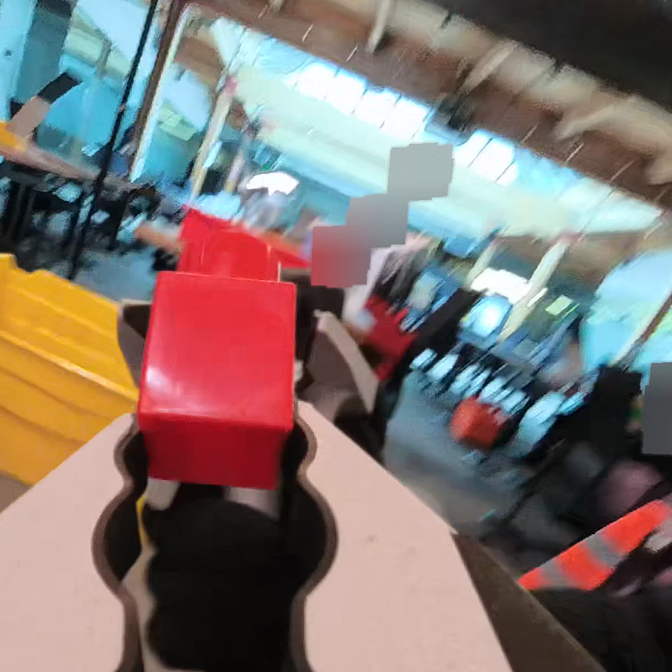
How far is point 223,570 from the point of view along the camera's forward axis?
0.683 ft

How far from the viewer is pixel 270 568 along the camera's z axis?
20.5 cm

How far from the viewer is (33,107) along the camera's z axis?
3.351m

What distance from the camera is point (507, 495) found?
4119 millimetres

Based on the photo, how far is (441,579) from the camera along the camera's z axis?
3.29 inches

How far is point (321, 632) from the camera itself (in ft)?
0.233
